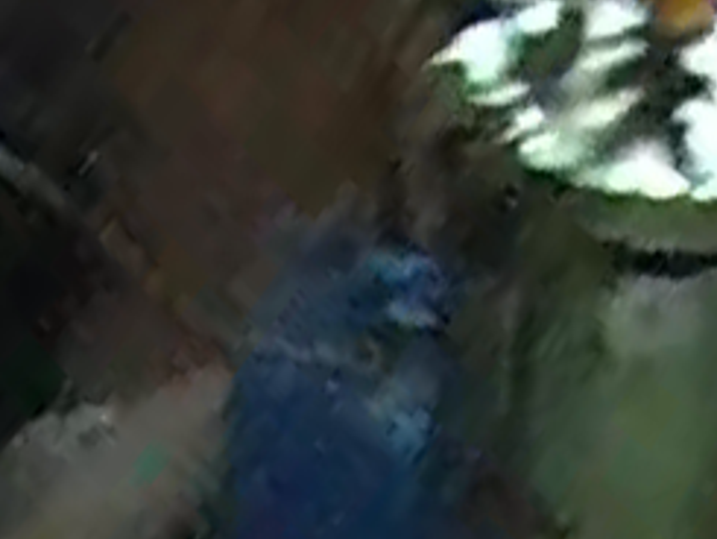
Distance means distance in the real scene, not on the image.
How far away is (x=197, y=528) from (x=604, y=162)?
624mm

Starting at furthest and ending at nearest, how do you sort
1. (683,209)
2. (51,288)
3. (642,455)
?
1. (51,288)
2. (642,455)
3. (683,209)

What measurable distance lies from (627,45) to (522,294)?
0.386 ft

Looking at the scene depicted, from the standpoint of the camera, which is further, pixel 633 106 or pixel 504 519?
pixel 504 519

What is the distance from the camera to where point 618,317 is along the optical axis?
91.7 centimetres

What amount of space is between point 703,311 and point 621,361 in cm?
5.2

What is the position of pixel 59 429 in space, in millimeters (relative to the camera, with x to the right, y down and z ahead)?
(-192, 103, 1416)

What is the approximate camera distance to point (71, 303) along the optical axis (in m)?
1.389

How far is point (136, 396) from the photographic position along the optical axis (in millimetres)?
1405

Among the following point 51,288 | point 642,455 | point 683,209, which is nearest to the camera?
point 683,209

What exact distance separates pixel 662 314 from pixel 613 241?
0.040m

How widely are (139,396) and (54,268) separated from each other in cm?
10.0

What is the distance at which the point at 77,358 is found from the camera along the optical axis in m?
1.408

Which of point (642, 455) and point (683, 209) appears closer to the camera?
point (683, 209)

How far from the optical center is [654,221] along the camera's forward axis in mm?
875

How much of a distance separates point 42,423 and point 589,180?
643mm

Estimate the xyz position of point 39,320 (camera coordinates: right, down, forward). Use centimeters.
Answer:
(-20.4, 3.2, 140.0)

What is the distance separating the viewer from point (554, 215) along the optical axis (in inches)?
35.46

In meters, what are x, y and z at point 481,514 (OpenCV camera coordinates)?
(0.061, 0.120, 1.061)

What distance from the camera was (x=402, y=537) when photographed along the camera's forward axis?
1.142 metres

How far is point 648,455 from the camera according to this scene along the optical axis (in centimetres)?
95.4

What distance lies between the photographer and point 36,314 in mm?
1400

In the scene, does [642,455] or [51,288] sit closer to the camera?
[642,455]
